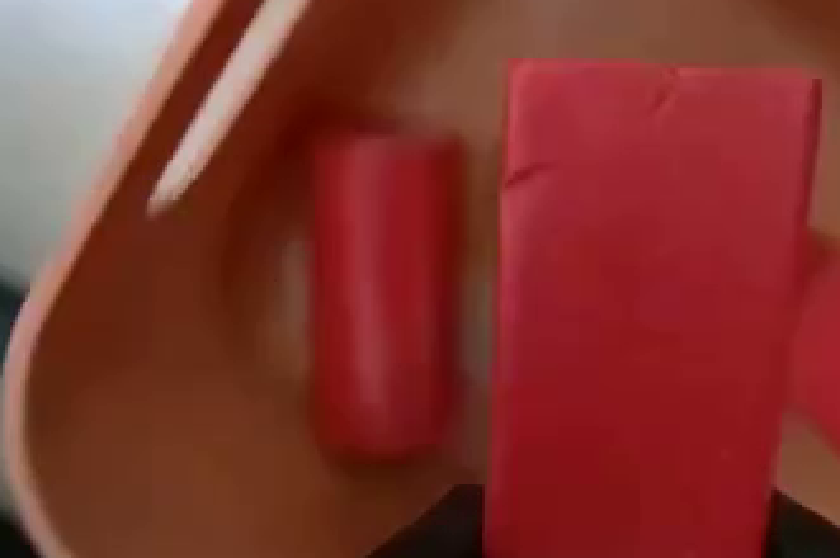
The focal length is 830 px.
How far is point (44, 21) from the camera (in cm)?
15.2
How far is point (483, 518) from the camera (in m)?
0.087
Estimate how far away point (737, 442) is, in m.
0.082
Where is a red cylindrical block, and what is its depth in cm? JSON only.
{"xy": [384, 173], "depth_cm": 14.5}
